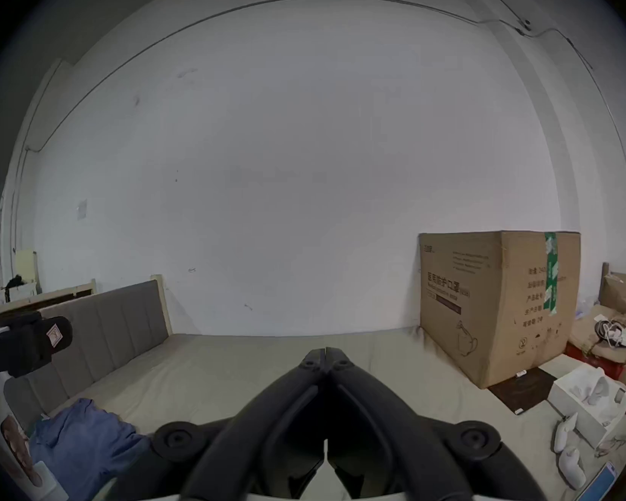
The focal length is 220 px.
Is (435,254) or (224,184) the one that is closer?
(435,254)

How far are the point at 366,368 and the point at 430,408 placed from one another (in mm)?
304

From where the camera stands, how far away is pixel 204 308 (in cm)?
112.2

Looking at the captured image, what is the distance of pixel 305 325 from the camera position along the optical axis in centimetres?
108.2

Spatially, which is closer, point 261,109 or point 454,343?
point 454,343

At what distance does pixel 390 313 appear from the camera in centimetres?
105.2

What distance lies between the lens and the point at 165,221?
3.681 feet

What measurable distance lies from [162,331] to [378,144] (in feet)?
5.35

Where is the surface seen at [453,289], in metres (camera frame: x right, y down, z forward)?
(0.538, 0.144, 0.701)

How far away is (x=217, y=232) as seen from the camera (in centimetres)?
109.9

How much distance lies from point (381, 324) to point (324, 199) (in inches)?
28.35

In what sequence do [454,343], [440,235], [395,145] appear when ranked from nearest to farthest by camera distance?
[454,343], [440,235], [395,145]

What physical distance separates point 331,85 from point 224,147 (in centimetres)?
71.4

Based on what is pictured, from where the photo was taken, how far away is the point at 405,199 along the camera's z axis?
3.363 ft

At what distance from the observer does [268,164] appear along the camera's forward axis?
106.6 centimetres

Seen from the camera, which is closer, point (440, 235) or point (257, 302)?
point (440, 235)

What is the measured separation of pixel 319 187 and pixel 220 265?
664mm

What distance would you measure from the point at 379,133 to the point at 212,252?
1.11 m

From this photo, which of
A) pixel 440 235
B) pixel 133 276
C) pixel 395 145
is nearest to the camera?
pixel 440 235

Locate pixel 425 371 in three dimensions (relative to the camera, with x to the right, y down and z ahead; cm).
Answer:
(39.9, 43.1, 61.6)

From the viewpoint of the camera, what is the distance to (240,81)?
1056 mm

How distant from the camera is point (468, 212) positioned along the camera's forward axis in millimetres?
987

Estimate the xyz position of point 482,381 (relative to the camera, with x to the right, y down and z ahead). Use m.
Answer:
(0.529, 0.403, 0.446)
